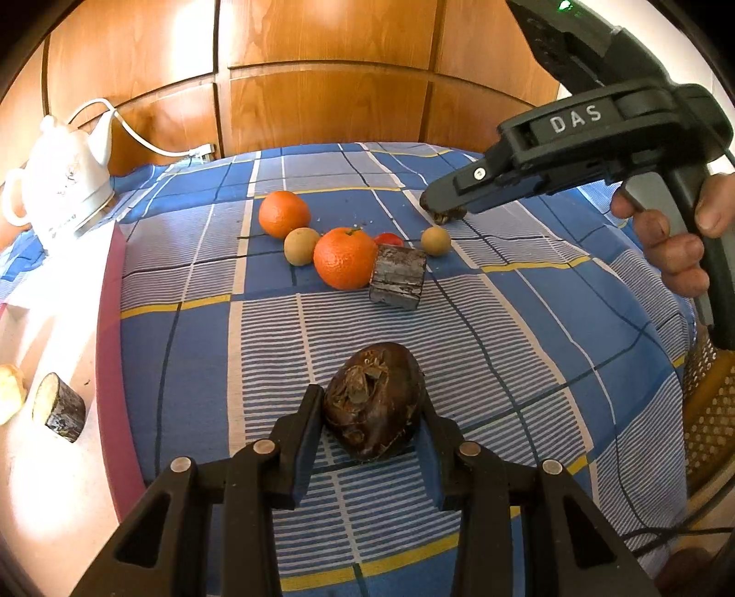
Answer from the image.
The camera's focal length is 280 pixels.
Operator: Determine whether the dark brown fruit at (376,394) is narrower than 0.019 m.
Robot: Nope.
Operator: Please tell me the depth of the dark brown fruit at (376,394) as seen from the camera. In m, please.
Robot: 0.097 m.
